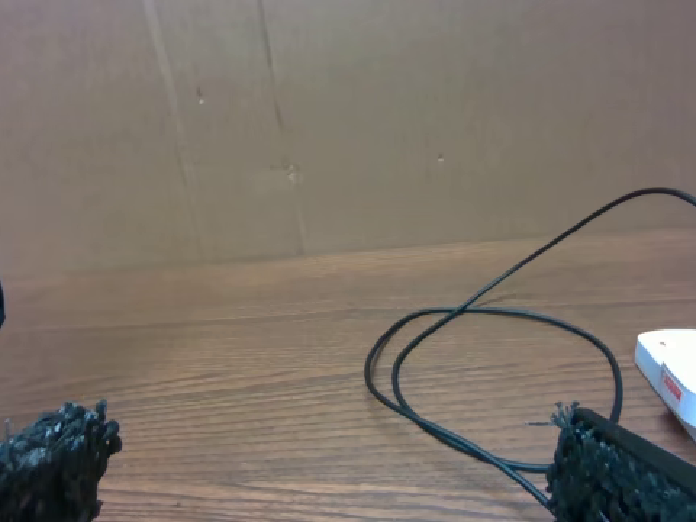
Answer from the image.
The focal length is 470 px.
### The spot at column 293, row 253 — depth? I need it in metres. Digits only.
0.650

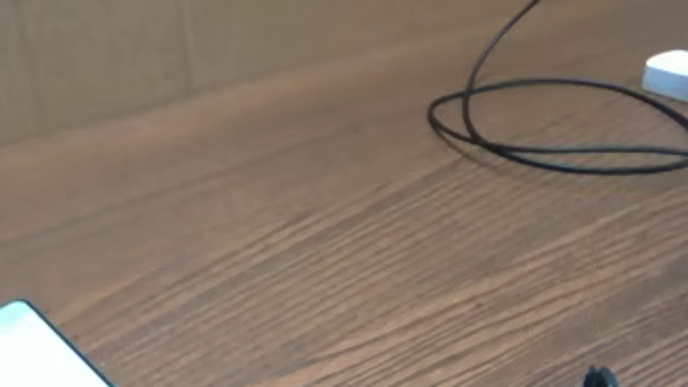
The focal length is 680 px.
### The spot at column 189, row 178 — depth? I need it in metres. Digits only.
0.515

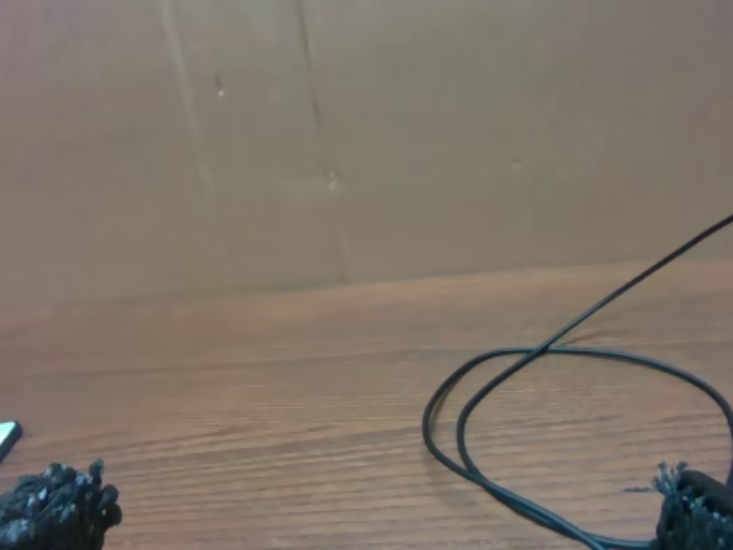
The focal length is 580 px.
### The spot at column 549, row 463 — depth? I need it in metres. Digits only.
0.349

